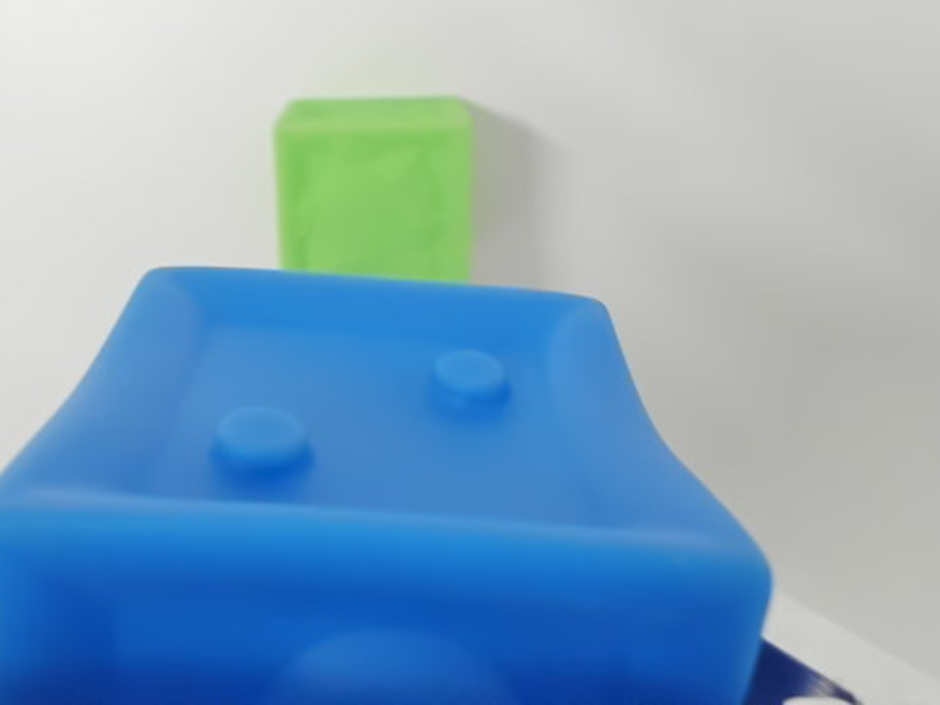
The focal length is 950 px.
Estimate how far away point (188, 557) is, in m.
0.07
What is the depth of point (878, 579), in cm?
35.1
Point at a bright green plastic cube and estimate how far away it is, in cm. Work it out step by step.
Pixel: (375, 173)
Edges: (279, 188), (470, 188)
Size in pixels = 470 - 279 = 191 px
Real size: about 5.2 cm
Distance = focal length * real size / size in pixels = 950 * 5.2 / 191 = 25.9 cm
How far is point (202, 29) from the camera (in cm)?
29.5
